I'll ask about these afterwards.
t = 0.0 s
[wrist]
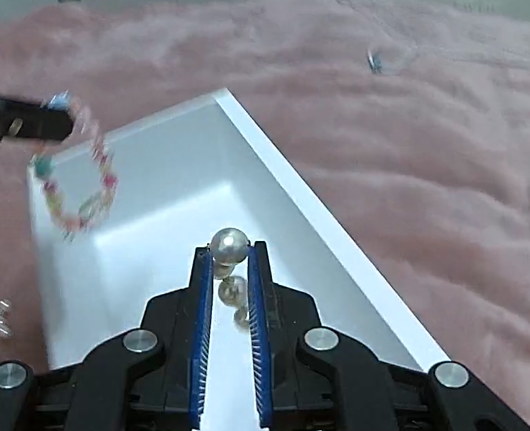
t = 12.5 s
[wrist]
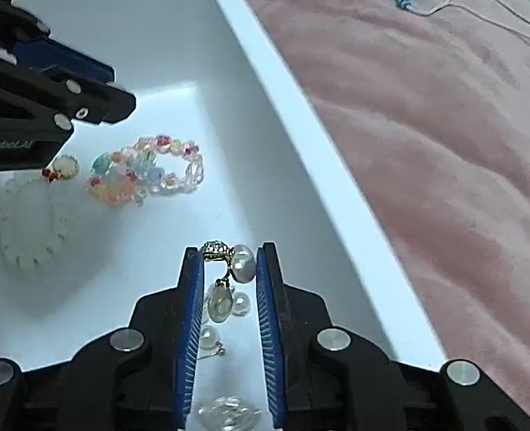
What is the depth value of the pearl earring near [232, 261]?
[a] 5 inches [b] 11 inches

a

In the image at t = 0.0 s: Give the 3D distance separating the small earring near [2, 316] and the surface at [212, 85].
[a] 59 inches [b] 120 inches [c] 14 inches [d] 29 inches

c

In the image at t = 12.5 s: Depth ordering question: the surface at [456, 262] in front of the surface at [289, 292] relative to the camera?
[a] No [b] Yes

a

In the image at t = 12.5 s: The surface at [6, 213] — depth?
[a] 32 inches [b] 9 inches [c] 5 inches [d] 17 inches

b

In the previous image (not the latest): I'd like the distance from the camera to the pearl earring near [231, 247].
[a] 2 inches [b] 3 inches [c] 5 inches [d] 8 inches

c

